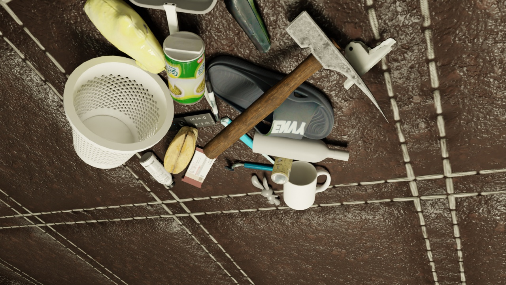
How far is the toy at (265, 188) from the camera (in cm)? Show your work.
Edges: (253, 175), (279, 204)
True size parallel to the image plane: about 9.8 cm
Apparent size = sqrt((279 - 253)^2 + (204 - 175)^2) = 39 px
Focal length: about 360 px
Distance = focal length * true size / apparent size = 360 * 9.8 / 39 = 90.5 cm
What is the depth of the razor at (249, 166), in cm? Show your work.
Edges: (225, 166), (273, 166)
True size parallel to the image plane: about 11.3 cm
Apparent size = 273 - 225 = 48 px
Distance = focal length * true size / apparent size = 360 * 11.3 / 48 = 84.8 cm
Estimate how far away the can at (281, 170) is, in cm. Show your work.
Edges: (284, 157), (278, 184)
True size parallel to the image plane: about 5.8 cm
Apparent size = sqrt((284 - 278)^2 + (184 - 157)^2) = 28 px
Distance = focal length * true size / apparent size = 360 * 5.8 / 28 = 74.6 cm
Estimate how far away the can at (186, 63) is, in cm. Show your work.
Edges: (183, 31), (185, 104)
True size parallel to the image plane: about 12.8 cm
Apparent size = sqrt((185 - 183)^2 + (104 - 31)^2) = 73 px
Distance = focal length * true size / apparent size = 360 * 12.8 / 73 = 63.1 cm
